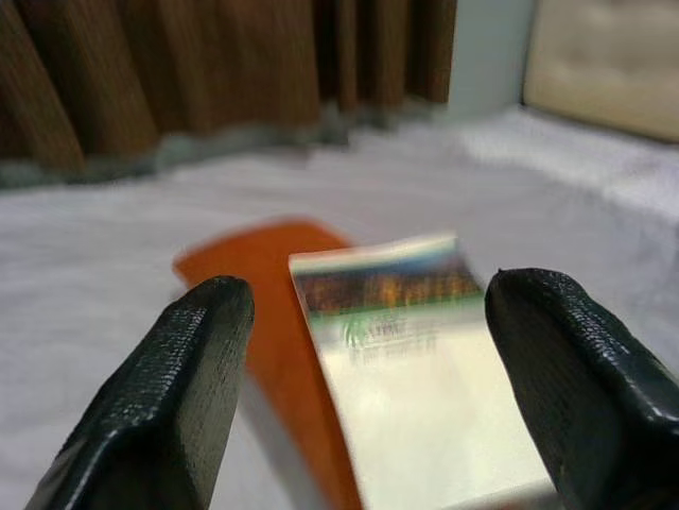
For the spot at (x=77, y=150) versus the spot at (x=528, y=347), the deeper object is the spot at (x=77, y=150).
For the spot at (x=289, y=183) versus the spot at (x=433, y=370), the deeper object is the spot at (x=289, y=183).
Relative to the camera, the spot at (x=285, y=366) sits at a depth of 40.2 cm.
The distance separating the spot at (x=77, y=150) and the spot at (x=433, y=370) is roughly 80.6 cm.
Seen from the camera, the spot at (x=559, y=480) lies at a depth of 7.3 cm.
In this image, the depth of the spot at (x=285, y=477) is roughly 39.7 cm.
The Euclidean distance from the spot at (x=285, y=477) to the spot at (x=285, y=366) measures 10.3 cm.
